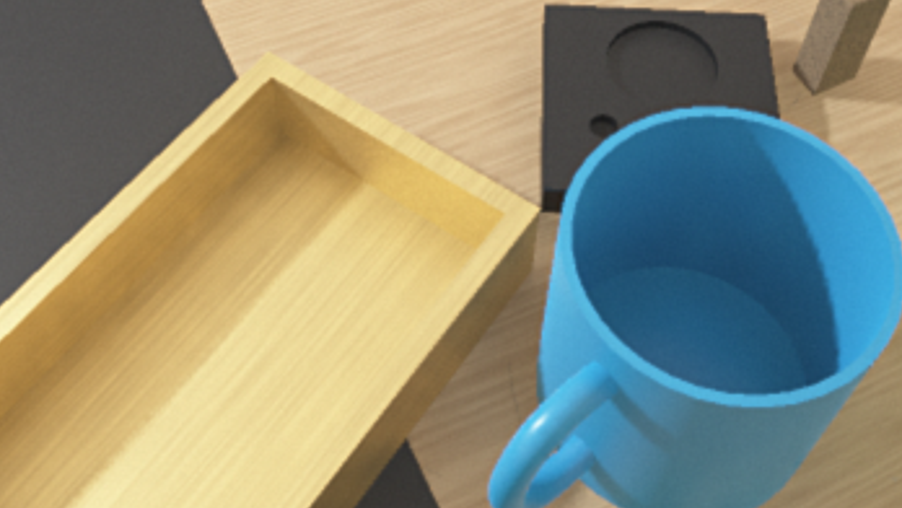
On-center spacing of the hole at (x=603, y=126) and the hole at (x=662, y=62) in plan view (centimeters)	3.8
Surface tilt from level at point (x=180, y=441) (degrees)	0
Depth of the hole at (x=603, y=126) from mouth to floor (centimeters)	0.5
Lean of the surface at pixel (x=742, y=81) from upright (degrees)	90
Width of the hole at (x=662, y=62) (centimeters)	4.2
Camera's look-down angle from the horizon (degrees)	60
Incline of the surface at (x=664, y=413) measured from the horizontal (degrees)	90
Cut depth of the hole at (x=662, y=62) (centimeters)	0.4
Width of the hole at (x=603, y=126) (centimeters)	1.1
